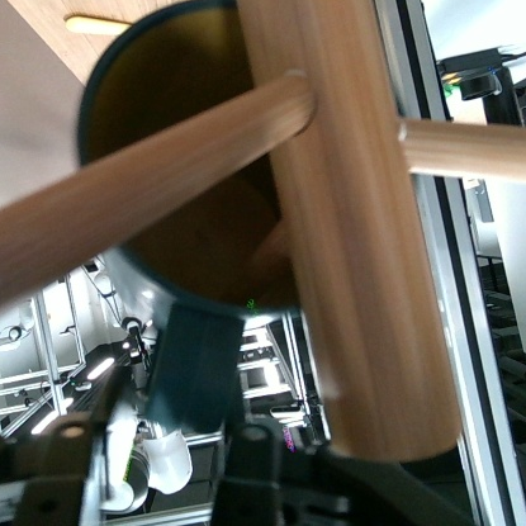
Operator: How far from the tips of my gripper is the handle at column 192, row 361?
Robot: Around 6.7 cm
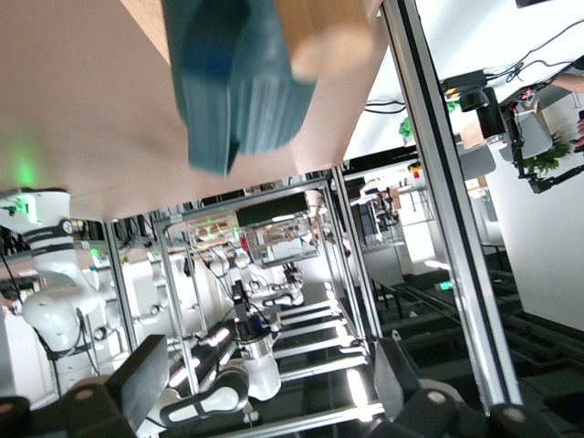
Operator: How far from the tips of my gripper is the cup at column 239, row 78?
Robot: Around 12.1 cm
